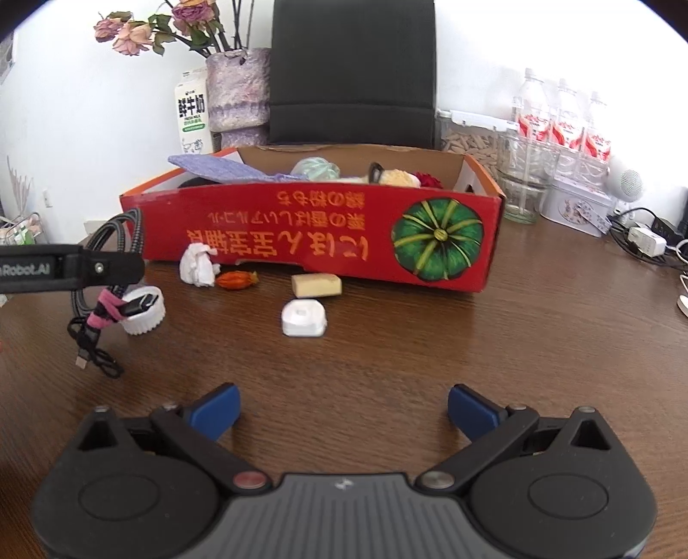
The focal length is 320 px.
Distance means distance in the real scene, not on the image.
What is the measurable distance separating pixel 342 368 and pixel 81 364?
0.620 feet

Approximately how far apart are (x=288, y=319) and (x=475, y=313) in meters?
0.13

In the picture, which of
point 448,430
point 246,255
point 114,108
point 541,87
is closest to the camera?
point 448,430

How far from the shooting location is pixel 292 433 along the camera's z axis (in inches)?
5.71

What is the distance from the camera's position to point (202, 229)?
234 mm

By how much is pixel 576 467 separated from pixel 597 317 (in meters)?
0.23

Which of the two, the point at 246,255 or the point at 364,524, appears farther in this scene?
the point at 246,255

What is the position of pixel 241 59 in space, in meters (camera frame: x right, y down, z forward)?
(-0.164, -0.395, 0.368)

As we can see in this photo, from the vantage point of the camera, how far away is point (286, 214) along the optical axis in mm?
210

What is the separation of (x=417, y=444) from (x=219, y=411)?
0.09m

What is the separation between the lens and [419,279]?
0.713ft

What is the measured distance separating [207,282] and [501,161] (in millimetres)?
381

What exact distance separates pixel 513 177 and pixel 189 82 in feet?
1.90

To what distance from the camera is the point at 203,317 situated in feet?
0.70

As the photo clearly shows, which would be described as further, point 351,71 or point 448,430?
point 351,71

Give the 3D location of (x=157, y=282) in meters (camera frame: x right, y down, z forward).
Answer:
(-0.170, -0.025, 0.252)

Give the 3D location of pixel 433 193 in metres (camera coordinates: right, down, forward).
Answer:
(0.052, -0.070, 0.178)

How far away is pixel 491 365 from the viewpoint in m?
0.18

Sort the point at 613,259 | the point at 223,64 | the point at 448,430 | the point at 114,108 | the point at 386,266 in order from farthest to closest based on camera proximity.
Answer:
the point at 114,108 → the point at 223,64 → the point at 613,259 → the point at 386,266 → the point at 448,430

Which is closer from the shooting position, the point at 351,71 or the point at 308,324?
the point at 308,324

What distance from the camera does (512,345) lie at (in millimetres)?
189

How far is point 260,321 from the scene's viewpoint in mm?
210

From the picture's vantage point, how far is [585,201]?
13.19 inches
